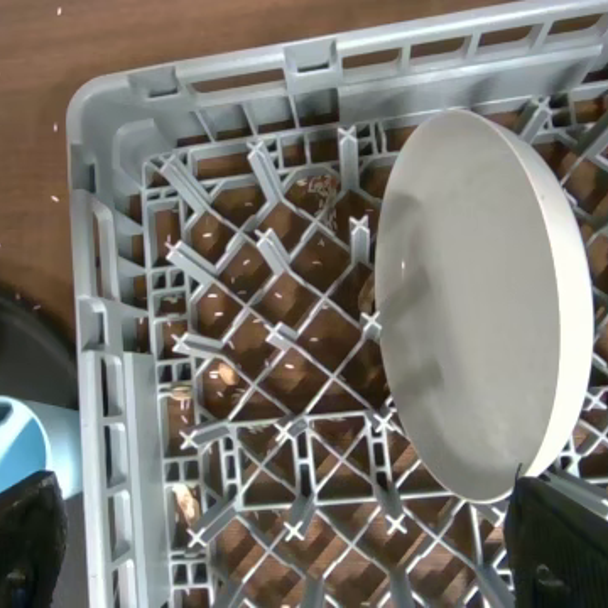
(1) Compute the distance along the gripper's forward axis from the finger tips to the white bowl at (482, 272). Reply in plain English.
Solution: Along the tool axis, the white bowl at (482, 272) sits beyond the tool tip by 18 cm.
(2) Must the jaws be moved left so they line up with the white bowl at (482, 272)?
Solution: no
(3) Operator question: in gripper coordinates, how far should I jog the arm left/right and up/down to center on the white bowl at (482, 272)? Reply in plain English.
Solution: To center the white bowl at (482, 272) on the tool axis, the gripper moves 10 cm right and 3 cm down.
